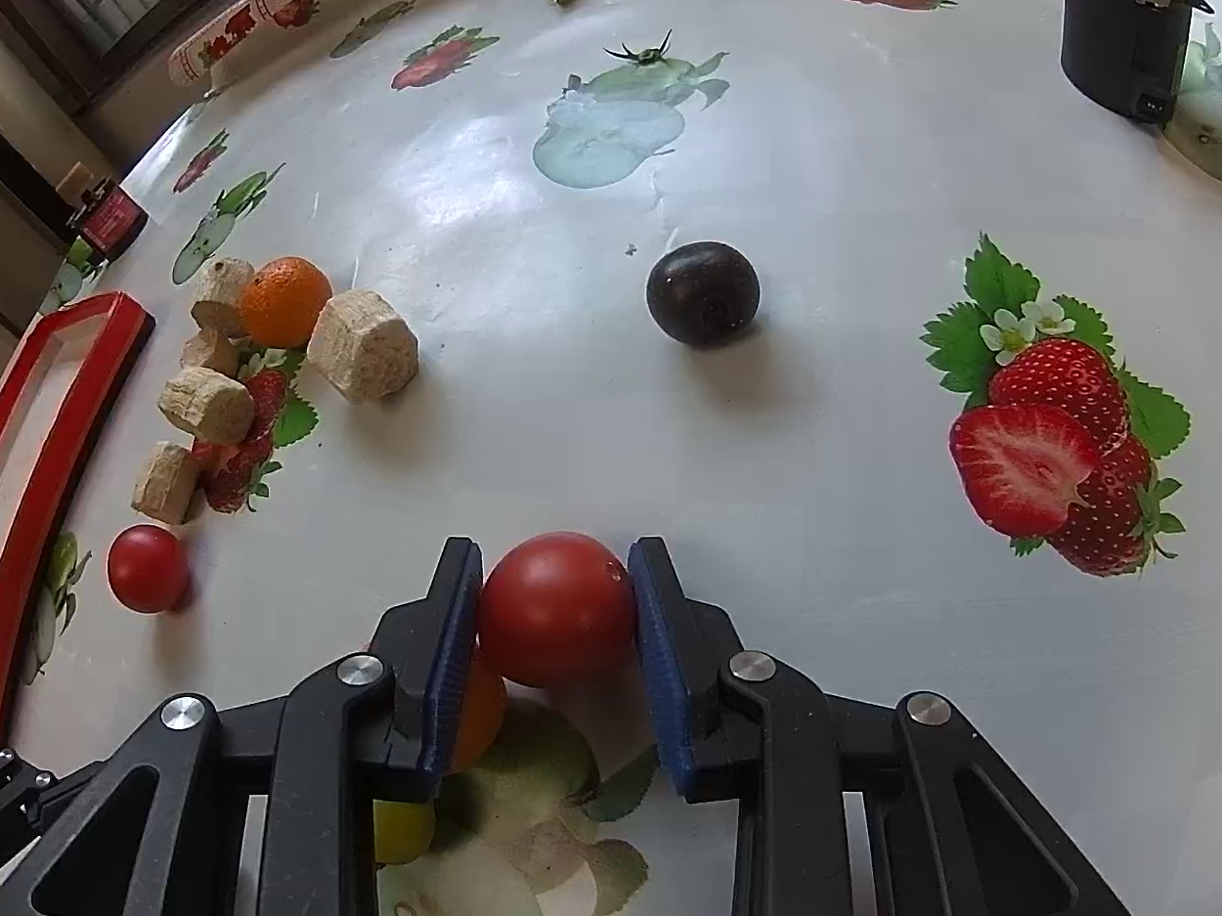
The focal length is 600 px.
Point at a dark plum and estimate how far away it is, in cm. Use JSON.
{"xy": [702, 292], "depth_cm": 13.9}
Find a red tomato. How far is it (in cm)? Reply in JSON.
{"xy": [557, 608], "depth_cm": 10.1}
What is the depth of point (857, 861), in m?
0.079
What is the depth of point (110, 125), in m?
1.548
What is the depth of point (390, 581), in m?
0.154
